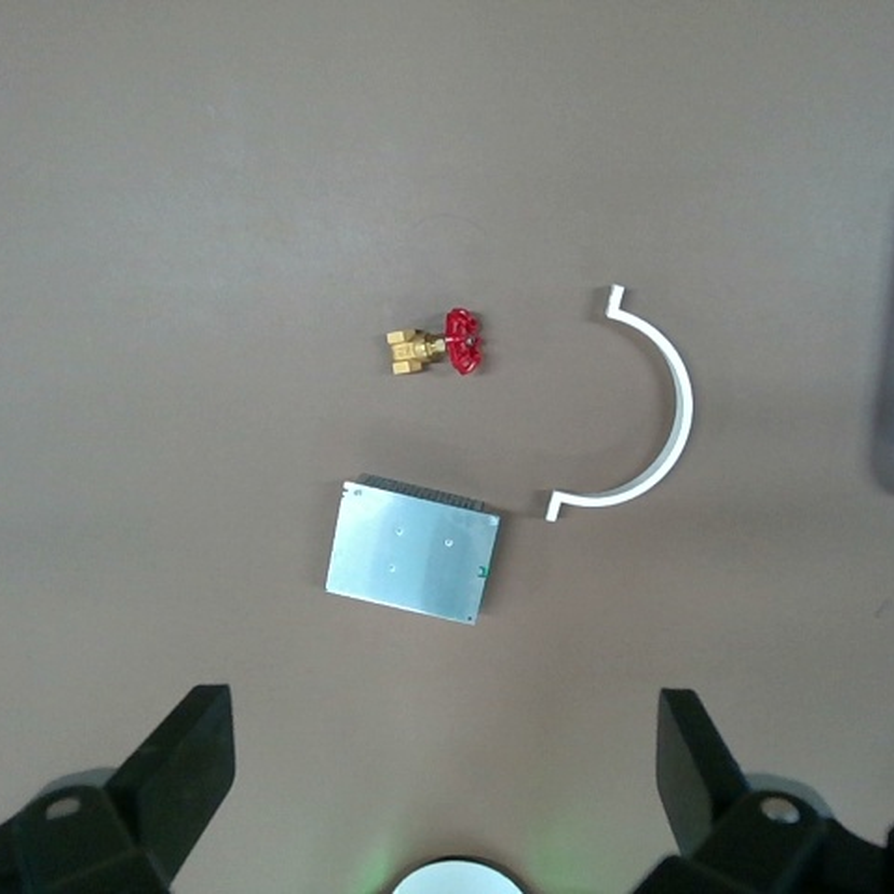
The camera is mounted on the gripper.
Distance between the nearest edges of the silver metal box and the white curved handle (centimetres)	4 cm
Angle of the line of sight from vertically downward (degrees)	12°
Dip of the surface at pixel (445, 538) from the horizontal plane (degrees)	1°
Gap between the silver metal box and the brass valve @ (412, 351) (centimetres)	9 cm
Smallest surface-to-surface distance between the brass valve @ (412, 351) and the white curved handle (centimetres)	12 cm
